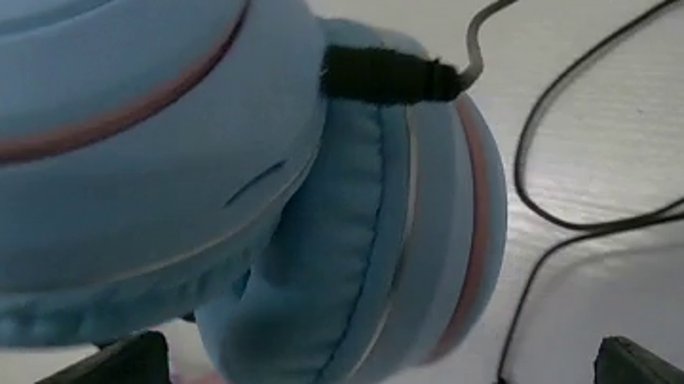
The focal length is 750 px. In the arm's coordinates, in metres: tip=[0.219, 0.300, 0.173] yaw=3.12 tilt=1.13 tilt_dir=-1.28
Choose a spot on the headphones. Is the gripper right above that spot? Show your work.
Headphones: at (69, 130)
Spot straight below the gripper: (378, 352)
Error right in the picture ≈ 0.010 m, ignoring height (the point only appears left of the landing spot because of the viewpoint)
Error up in the picture ≈ 0.022 m
Picture right, in the arm's axes = (cos(yaw), sin(yaw)) = (cos(3.12), sin(3.12)) = (-1.000, 0.022)
Picture up, in the arm's axes = (-sin(yaw), cos(yaw)) = (-0.022, -1.000)
Move = error right · picture right + error up · picture up = 0.010 · (-1.000, 0.022) + 0.022 · (-0.022, -1.000) = (-0.010, -0.022) m
Goal = tip + move = (0.219, 0.300) + (-0.010, -0.022) = (0.209, 0.278) m
Distance to move = √((-0.010)² + (-0.022)²) = 0.024 m
Lined up (within 0.02 m)? 0.024 ≥ 0.02, so no
